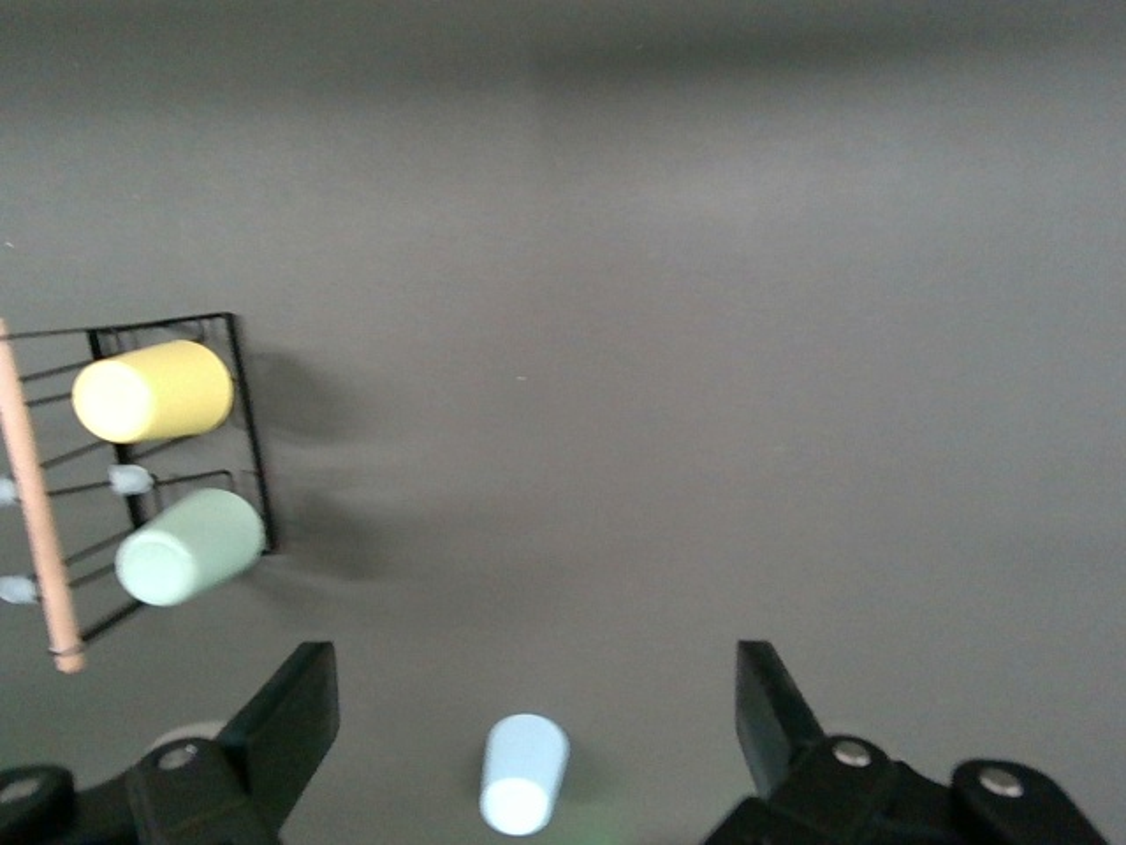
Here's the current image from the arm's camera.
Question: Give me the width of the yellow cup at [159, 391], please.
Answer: 6.7 cm, roughly.

